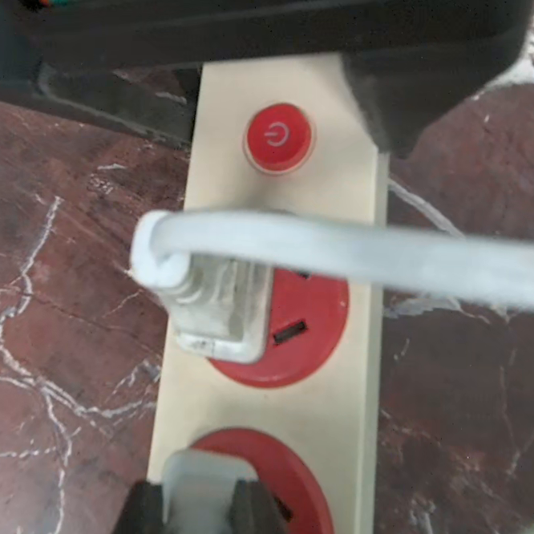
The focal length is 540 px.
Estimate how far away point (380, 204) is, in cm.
12.5
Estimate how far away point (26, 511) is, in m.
0.142
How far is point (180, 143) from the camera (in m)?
0.140
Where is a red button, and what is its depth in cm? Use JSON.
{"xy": [281, 130], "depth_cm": 12.9}
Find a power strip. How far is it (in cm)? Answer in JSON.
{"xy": [313, 414], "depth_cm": 10.9}
